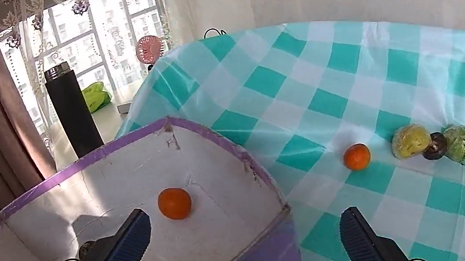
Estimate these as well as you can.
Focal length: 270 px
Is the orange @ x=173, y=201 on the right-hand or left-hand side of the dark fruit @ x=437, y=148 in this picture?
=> Left
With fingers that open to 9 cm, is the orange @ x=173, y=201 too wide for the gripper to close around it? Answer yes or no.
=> No
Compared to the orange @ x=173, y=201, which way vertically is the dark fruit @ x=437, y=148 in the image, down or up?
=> Up
